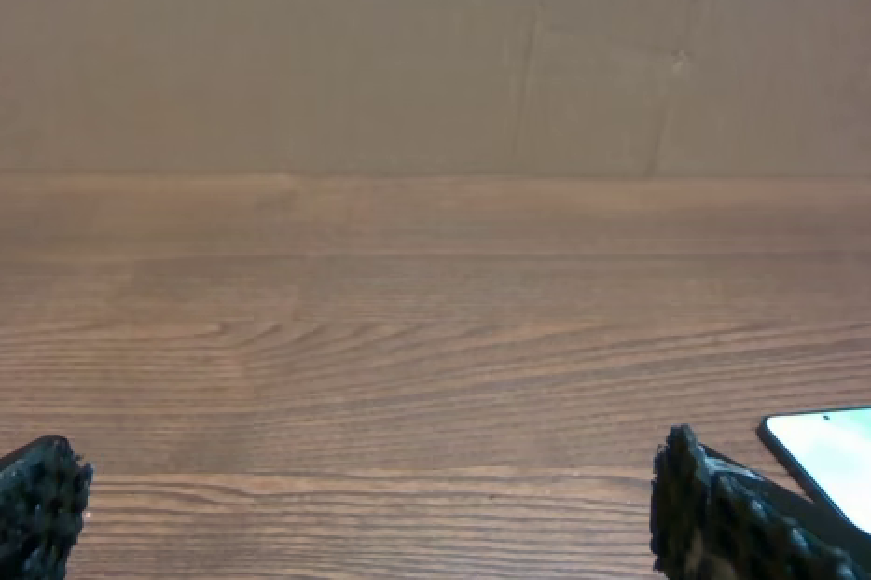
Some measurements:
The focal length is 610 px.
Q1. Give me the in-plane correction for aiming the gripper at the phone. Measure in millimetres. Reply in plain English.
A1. The planar move that aligns the end effector with the phone is 243 millimetres right and 153 millimetres down.

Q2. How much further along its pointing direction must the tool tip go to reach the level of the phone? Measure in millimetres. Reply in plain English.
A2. Only counting the approach direction, the phone is forward of the fingertip plane by 151 millimetres.

